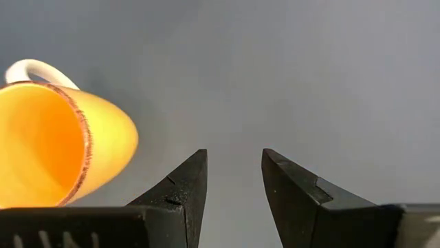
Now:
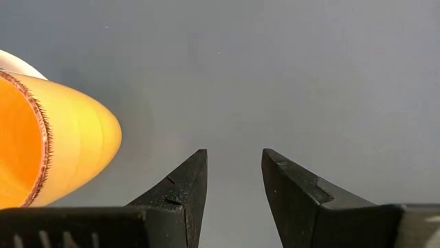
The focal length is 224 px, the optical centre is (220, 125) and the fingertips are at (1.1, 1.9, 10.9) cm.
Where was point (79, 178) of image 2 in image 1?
[105, 177]
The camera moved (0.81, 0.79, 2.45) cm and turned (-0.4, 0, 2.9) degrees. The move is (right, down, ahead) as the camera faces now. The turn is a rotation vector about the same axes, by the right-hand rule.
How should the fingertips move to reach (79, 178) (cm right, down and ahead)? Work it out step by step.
Same point in image 1: (105, 177)
Lens distortion: small
Corrected for the turn = (105, 177) rotated by (0.4, 0, -2.9) degrees = (108, 181)
Parallax in x = 108 - 79 = 29 px
Pixels from centre = 108 - 220 = -112 px
Depth = (focal length * move right - pixels from centre * move ahead) / parallax = (224 * 0.81 - (-112) * 2.45) / 29 = (181.44 - (-274.4)) / 29 = 455.84 / 29 = 15.7 cm
Right of the camera ~ -10.1 cm
Down from the camera ~ 3.8 cm
Offset = (right, down, depth) - fingertips = (-10.1, 3.8, 15.7) - (1.1, 1.9, 10.9) = (-11.2, 1.9, 4.8) cm
If I closed now, would that point be between the fingertips? no
